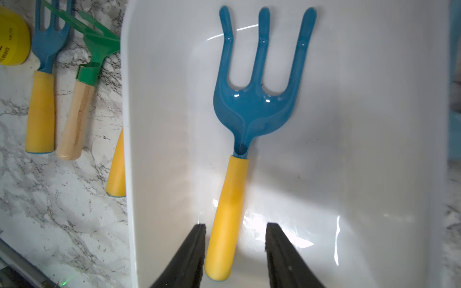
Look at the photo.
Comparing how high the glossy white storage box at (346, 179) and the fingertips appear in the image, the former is higher.
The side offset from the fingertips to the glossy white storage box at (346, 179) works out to 90 mm right.
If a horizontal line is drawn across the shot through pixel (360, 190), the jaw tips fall below it.
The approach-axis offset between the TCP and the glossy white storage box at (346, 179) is 40 mm.
